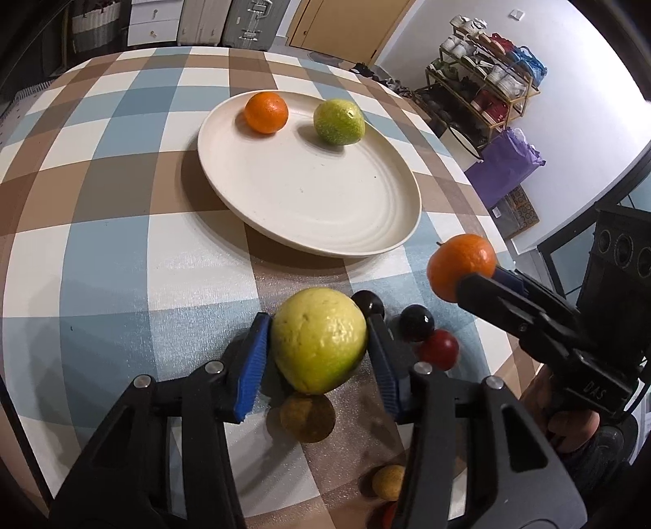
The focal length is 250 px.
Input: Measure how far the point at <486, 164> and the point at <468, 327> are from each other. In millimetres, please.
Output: 1295
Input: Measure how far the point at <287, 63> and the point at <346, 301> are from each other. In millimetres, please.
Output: 419
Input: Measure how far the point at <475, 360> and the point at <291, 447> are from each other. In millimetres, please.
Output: 182
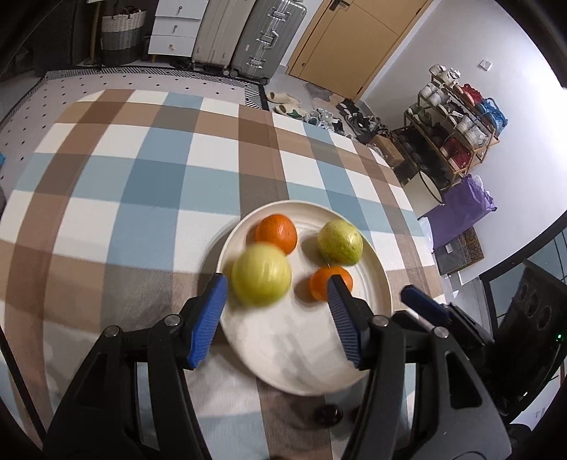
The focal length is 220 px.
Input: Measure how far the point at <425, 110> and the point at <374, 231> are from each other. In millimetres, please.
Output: 1659
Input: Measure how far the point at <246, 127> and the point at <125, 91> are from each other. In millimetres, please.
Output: 234
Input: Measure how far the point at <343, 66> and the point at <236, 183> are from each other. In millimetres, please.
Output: 2299
